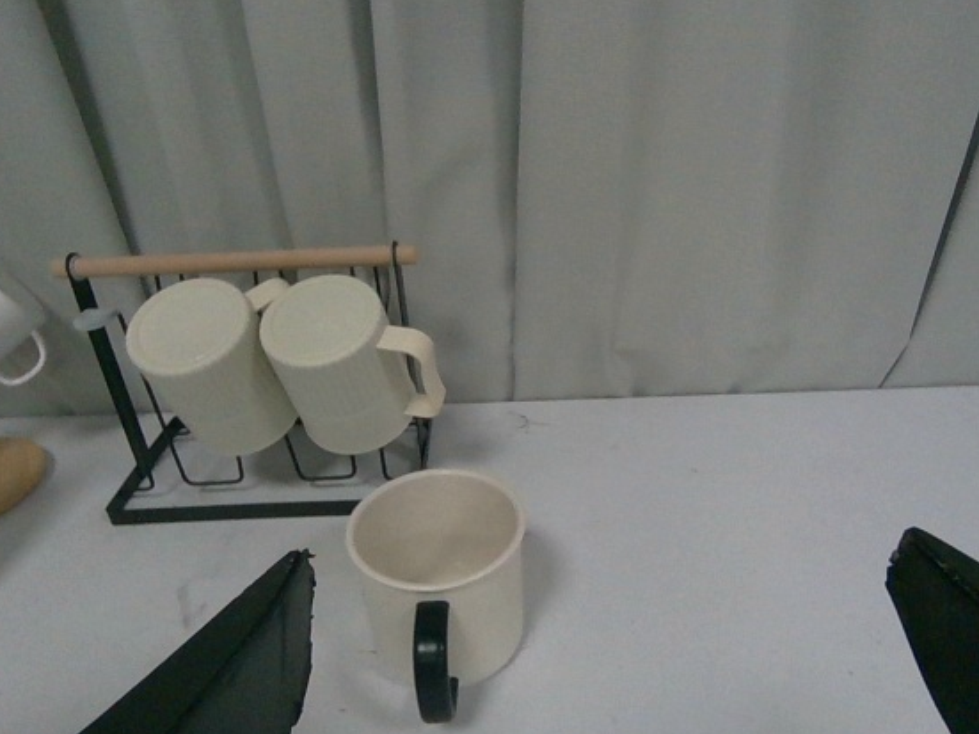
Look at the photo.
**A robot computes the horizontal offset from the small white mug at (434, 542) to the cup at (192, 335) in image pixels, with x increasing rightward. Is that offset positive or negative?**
negative

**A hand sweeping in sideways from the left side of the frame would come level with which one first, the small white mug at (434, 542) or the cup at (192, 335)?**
the cup

